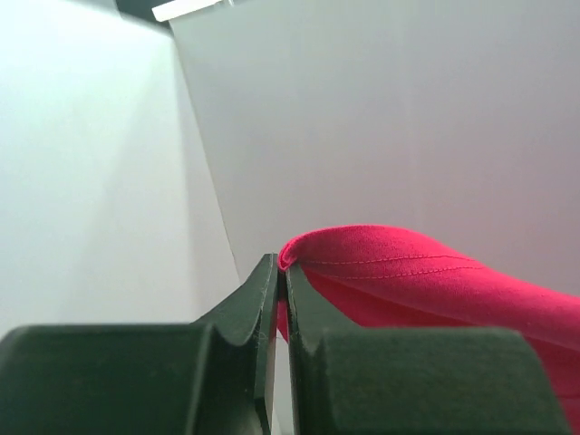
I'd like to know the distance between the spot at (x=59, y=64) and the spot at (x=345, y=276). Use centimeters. The straight-line distance between the spot at (x=59, y=64) and the spot at (x=345, y=276) is 44.1 cm.
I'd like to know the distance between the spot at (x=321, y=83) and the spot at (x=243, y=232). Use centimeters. The straight-line distance between the spot at (x=321, y=83) and the spot at (x=243, y=232) is 29.9 cm.
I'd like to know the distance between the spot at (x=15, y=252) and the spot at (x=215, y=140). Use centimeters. The straight-line distance between the spot at (x=15, y=252) and the spot at (x=215, y=140) is 37.4 cm.
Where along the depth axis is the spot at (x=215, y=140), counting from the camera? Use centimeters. The spot at (x=215, y=140) is at a depth of 64.1 cm.
